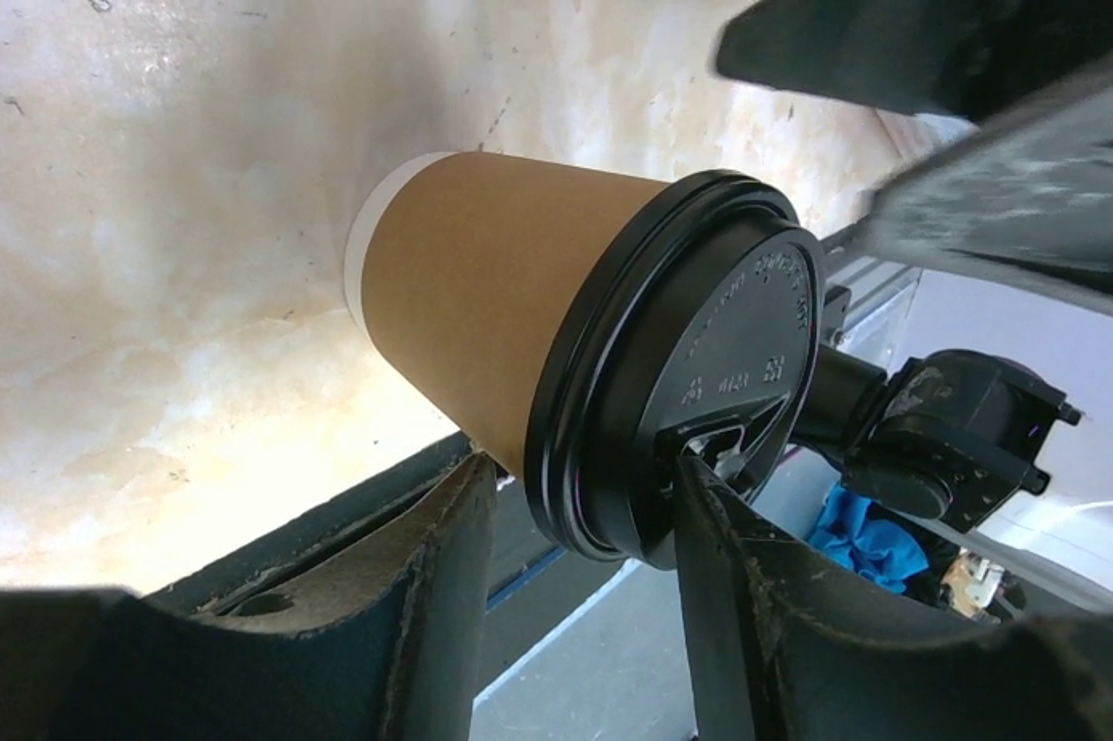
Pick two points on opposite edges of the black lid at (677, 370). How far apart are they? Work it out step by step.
Actual size ≈ 8.1 cm
Endpoints: (604, 557), (753, 179)
Size in the image = sqrt((753 - 604)^2 + (557 - 179)^2) = 406 px
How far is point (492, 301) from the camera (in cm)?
13.9
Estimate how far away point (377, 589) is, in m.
0.079
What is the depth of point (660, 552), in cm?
14.2
